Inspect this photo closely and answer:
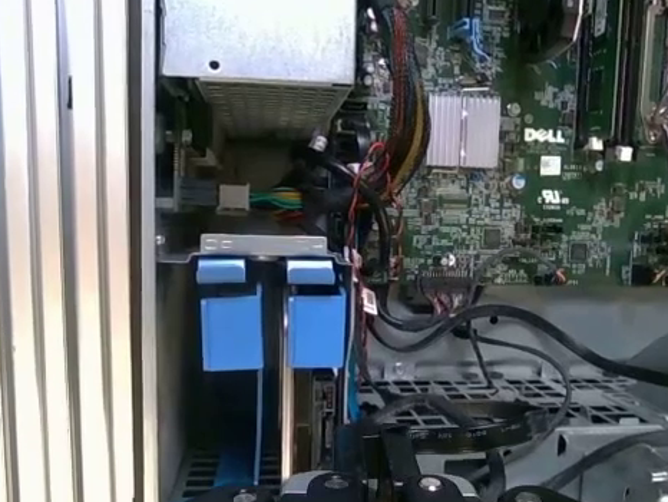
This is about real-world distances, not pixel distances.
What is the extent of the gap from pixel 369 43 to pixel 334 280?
0.181 meters

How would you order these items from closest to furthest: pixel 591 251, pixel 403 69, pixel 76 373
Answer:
1. pixel 403 69
2. pixel 76 373
3. pixel 591 251

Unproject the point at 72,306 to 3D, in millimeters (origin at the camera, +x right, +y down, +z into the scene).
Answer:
(-156, 33, 334)

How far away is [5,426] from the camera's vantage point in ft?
1.085

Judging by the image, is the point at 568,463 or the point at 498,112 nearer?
the point at 568,463

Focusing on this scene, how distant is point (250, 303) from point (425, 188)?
0.176 m

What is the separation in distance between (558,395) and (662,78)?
0.209 m

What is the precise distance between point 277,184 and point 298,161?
1.00 inches

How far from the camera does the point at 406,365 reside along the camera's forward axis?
36.1 cm

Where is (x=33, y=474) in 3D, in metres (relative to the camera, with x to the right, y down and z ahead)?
(-0.183, 0.135, 0.334)

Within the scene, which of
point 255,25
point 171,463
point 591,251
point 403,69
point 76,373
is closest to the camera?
point 255,25

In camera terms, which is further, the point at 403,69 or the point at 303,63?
the point at 403,69

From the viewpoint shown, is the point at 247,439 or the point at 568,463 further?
the point at 247,439

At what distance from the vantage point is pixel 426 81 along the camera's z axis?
1.116ft

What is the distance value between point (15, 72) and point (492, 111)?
0.277m

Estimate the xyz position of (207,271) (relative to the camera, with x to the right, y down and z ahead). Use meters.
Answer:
(-0.043, 0.007, 0.192)

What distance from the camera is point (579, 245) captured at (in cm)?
36.2

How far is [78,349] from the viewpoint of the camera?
33.6cm

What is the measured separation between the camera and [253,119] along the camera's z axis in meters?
0.263

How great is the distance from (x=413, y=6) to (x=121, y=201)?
8.12 inches

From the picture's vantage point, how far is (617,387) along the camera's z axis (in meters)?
0.341

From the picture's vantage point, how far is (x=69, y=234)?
0.333m

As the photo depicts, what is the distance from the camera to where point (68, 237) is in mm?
333
